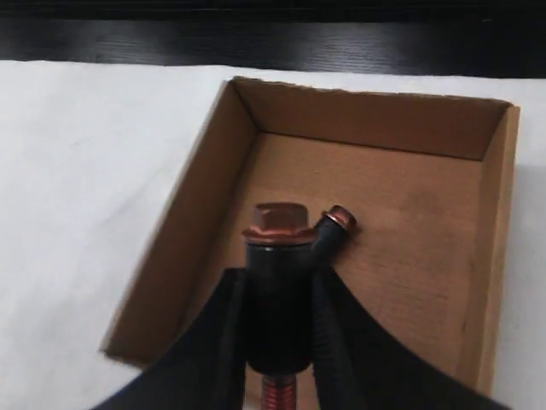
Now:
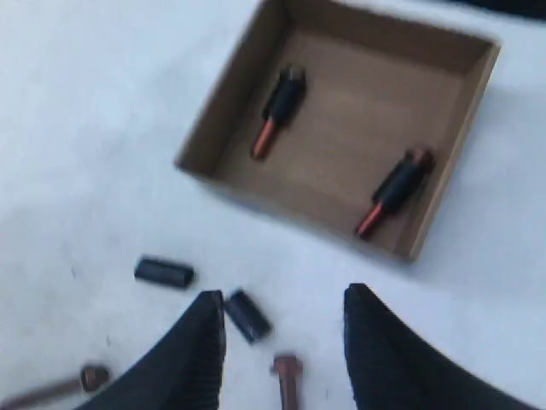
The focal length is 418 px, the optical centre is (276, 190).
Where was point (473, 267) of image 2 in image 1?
out of view
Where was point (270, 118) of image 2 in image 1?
hidden
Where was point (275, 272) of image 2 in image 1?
out of view
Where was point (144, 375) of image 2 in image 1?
on the gripper
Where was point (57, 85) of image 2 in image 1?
[15, 343]
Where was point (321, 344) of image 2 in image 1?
out of view
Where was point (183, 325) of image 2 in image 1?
on the gripper
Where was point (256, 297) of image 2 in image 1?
out of view
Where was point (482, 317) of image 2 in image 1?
out of view
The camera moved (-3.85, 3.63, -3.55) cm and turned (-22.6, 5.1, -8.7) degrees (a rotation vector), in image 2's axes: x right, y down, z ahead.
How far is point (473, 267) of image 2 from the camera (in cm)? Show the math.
In image 1: out of view, so can't triangulate
Depth by eye ~ 24.3 cm
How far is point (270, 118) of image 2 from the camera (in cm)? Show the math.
In image 1: hidden, so can't triangulate
Depth by eye ~ 26.3 cm
